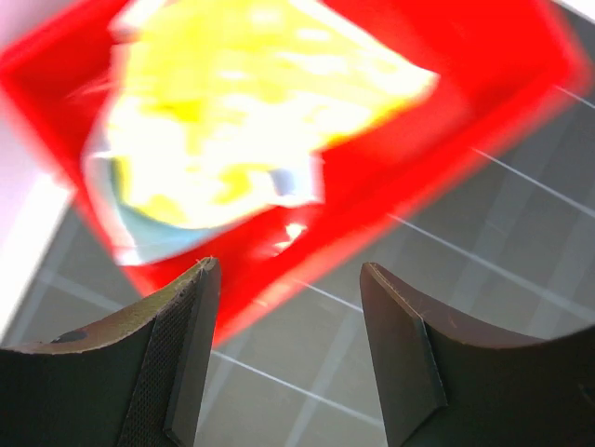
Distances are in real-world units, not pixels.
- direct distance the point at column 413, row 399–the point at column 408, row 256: 335 mm
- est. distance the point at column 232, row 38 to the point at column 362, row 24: 155 mm
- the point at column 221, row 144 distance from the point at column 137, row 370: 293 mm
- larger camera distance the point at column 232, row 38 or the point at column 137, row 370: the point at column 232, row 38
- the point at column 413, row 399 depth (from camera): 87 mm
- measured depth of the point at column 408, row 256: 409 mm
